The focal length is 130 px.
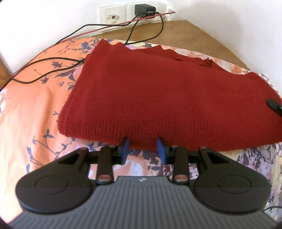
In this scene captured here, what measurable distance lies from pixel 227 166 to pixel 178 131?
0.102m

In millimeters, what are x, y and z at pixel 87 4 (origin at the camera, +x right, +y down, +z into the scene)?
(-160, -301, 258)

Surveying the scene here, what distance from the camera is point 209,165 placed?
0.217ft

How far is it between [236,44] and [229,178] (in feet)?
1.832

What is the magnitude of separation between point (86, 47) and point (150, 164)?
1.032ft

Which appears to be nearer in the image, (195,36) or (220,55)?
(220,55)

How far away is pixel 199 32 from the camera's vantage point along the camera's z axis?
0.462 m

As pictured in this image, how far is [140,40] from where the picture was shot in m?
0.358

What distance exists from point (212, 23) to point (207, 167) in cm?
60.3

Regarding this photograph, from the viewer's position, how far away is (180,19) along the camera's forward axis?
504 mm

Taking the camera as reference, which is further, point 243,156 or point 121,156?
point 243,156

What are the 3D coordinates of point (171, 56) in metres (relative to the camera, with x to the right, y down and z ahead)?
(0.070, -0.129, 0.301)

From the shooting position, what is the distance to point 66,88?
23.6 centimetres

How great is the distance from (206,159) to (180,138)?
8.7cm

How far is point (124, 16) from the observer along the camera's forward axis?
356 mm

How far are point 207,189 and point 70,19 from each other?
1.441 feet

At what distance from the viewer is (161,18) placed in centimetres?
43.8

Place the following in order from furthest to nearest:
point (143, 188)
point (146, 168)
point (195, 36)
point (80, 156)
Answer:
point (195, 36)
point (146, 168)
point (80, 156)
point (143, 188)

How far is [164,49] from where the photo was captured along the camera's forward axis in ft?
1.051

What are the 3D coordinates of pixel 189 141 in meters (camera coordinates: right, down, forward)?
(0.061, 0.042, 0.162)

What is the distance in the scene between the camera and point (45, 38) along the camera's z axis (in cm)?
25.8

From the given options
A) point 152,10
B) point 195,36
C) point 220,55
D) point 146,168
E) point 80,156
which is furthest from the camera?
point 195,36

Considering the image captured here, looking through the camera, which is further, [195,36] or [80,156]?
[195,36]
